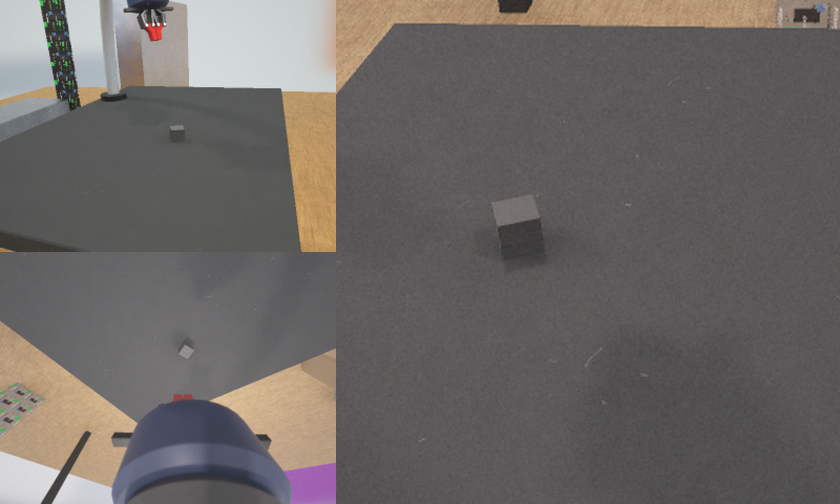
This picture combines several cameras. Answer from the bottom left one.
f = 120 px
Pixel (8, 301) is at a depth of 25.9 centimetres.
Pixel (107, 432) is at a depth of 211.3 centimetres.
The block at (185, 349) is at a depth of 28.7 centimetres.
